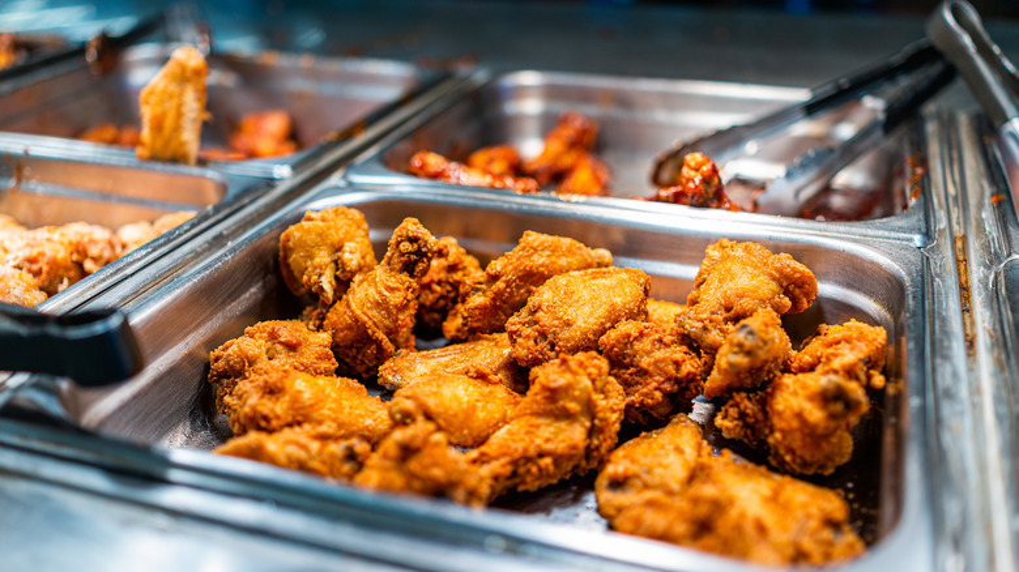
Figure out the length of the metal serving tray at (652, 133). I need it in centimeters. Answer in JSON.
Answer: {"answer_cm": 35.6}
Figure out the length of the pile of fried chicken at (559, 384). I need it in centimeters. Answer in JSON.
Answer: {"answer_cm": 21.9}
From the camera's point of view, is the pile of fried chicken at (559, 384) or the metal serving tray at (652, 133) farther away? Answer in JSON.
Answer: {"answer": "metal serving tray"}
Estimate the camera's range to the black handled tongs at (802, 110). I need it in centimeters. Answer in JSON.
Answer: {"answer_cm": 44.2}
